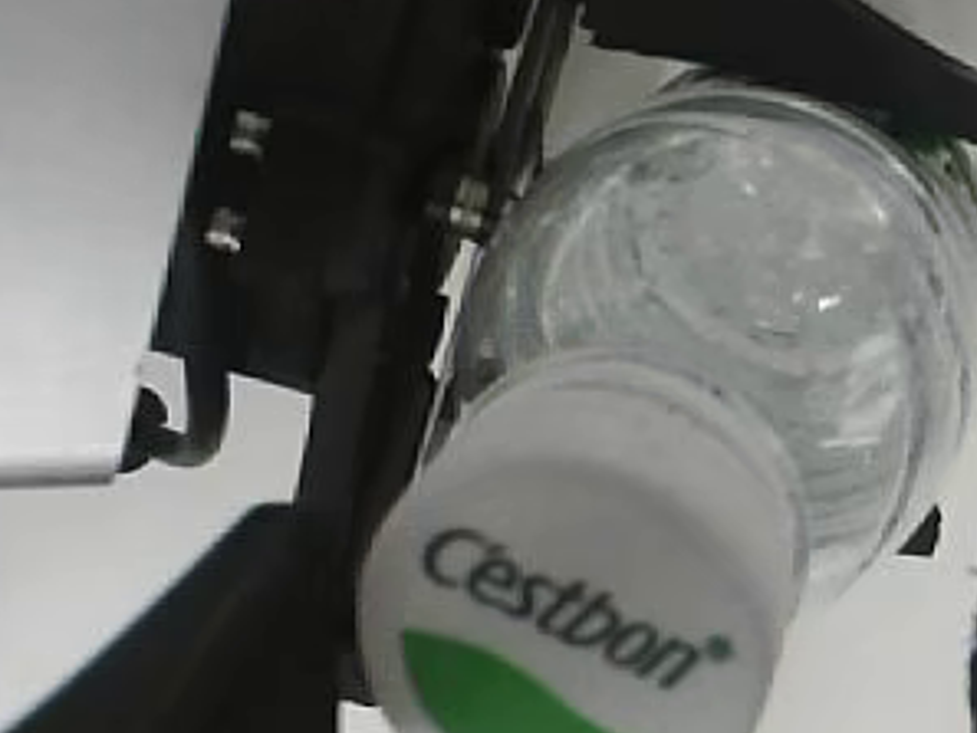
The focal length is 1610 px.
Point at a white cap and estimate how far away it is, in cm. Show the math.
Position in the image: (583, 576)
Endpoints: (381, 525), (774, 656)
Apparent size = sqrt((774 - 381)**2 + (656 - 525)**2) = 414 px
Actual size ~ 2.9 cm
Distance = focal length * actual size / apparent size = 1610 * 2.9 / 414 = 11.3 cm
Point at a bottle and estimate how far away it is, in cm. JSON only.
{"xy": [649, 445], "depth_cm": 11.3}
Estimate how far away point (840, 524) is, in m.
0.151
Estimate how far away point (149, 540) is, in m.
0.339
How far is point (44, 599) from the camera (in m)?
0.350
